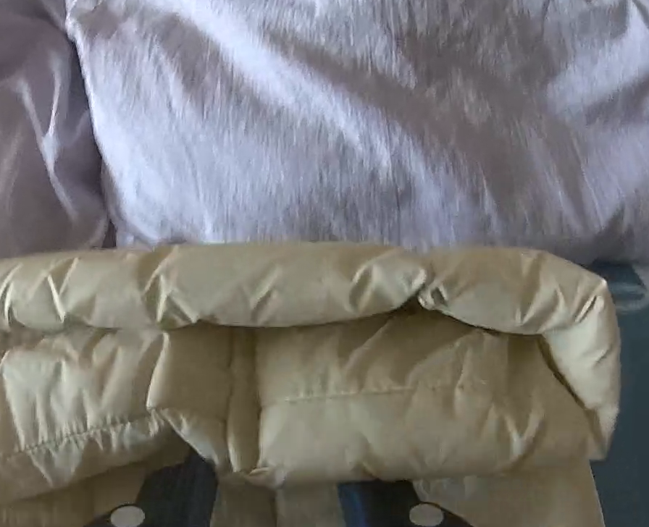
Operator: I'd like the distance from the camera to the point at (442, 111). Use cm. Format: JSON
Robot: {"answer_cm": 21.9}
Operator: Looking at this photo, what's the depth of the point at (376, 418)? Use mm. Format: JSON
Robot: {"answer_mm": 79}
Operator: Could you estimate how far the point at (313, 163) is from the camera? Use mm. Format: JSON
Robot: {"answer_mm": 226}
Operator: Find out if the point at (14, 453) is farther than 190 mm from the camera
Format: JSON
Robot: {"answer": false}
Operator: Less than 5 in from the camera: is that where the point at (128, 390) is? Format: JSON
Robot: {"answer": true}
